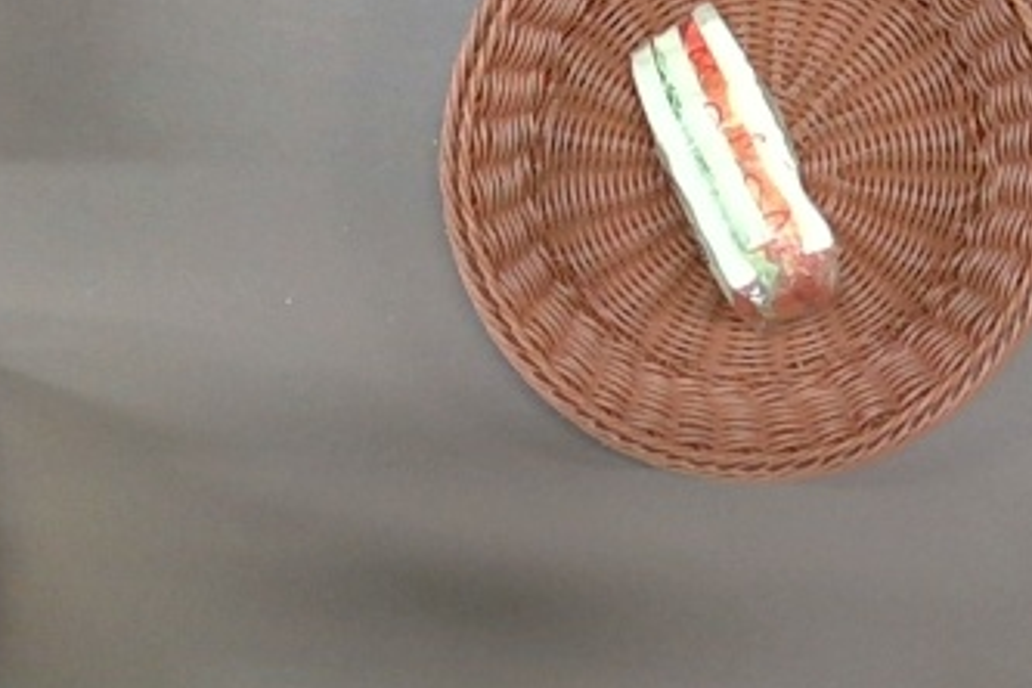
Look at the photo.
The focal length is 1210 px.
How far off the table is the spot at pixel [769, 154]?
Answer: 0.096 m
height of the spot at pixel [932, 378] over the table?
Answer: 0.041 m
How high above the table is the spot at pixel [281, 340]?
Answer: 0.000 m
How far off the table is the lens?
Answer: 0.618 m
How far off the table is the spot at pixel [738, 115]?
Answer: 0.080 m
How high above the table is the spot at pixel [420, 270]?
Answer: 0.000 m
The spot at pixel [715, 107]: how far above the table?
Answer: 0.072 m
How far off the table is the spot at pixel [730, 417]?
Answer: 0.029 m
